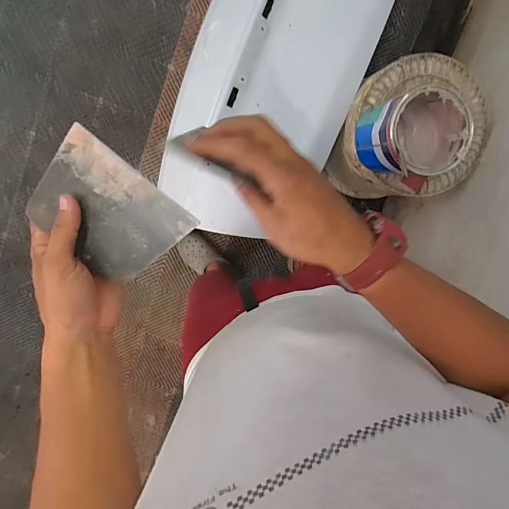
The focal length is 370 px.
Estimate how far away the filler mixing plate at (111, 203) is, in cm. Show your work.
Opposite edges: (52, 158), (167, 253)
True size ≈ 14.4 cm
Apparent size = √((167 − 52)² + (253 − 158)²) = 149 px
Distance = focal length × true size / apparent size = 370 × 14.4 / 149 = 35.8 cm
